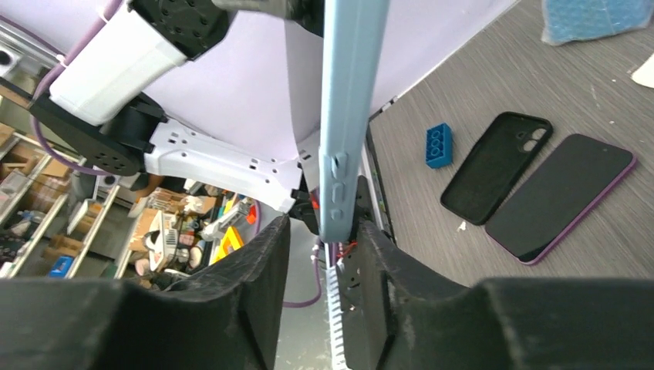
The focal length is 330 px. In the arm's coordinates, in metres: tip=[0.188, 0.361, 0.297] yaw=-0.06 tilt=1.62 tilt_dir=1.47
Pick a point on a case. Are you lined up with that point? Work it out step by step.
Case: pixel (351, 116)
Spot straight below the gripper: (544, 359)
Error right in the picture ≈ 0.058 m (as if seen from straight overhead; perspective puts the point's pixel left of the landing spot)
Error up in the picture ≈ -0.024 m (as if seen from straight overhead; perspective puts the point's pixel above the landing spot)
Picture right, in the arm's axes = (cos(yaw), sin(yaw)) = (cos(-0.06), sin(-0.06)) = (0.998, -0.060)
Picture up, in the arm's axes = (-sin(yaw), cos(yaw)) = (0.060, 0.998)
Move = error right * picture right + error up * picture up = 0.058 * (0.998, -0.060) + (-0.024) * (0.060, 0.998) = (0.056, -0.027) m
New position = tip + move = (0.188, 0.361) + (0.056, -0.027) = (0.244, 0.334) m
Distance to move = sqrt(0.056^2 + (-0.027)^2) = 0.062 m
Lined up (within 0.02 m)? 0.062 >= 0.02, so no
